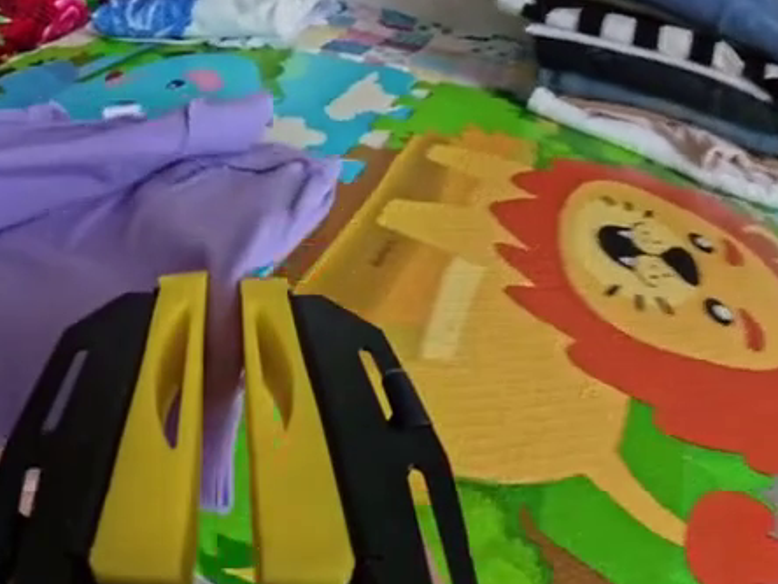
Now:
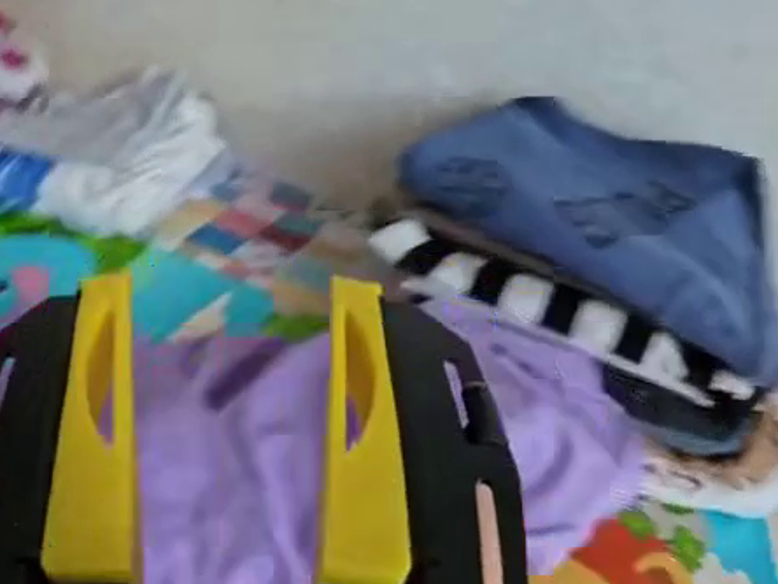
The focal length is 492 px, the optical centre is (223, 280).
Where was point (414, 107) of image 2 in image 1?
out of view
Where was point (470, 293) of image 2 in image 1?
[578, 29]
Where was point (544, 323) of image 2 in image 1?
[634, 44]
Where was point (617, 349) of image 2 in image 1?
[692, 57]
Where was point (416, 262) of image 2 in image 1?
[533, 13]
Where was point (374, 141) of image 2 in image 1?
out of view
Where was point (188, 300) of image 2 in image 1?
[341, 80]
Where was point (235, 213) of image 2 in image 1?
[355, 31]
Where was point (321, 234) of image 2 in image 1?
[432, 42]
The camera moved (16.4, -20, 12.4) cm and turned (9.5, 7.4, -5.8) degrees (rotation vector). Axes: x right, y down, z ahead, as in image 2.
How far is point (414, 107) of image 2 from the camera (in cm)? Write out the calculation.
Same point in image 1: out of view, so can't triangulate
Depth ≈ 75.6 cm
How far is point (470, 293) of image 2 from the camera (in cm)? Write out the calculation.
Same point in image 1: (578, 29)
Lens distortion: too large to triangulate
Depth ≈ 45.5 cm
